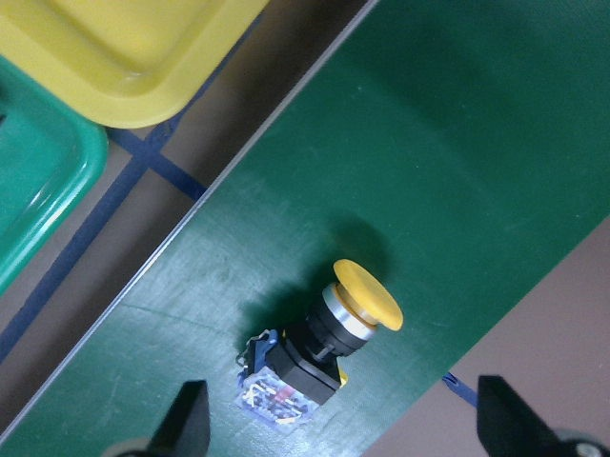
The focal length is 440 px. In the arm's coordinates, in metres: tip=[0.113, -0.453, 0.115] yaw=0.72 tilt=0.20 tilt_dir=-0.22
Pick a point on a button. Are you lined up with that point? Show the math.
Button: pixel (319, 342)
Going straight down, the gripper lands at: (325, 341)
Error right in the image ≈ -0.003 m
Error up in the image ≈ -0.002 m
Image right, in the arm's axes = (cos(yaw), sin(yaw)) = (cos(0.72), sin(0.72)) = (0.752, 0.659)
Image up, in the arm's axes = (-sin(yaw), cos(yaw)) = (-0.659, 0.752)
Move = error right · image right + error up · image up = -0.003 · (0.752, 0.659) + (-0.002) · (-0.659, 0.752) = (-0.001, -0.003) m
New position = tip + move = (0.113, -0.453) + (-0.001, -0.003) = (0.112, -0.456) m
Distance to move = √((-0.001)² + (-0.003)²) = 0.003 m
Lined up (within 0.02 m)? 0.003 < 0.02, so yes
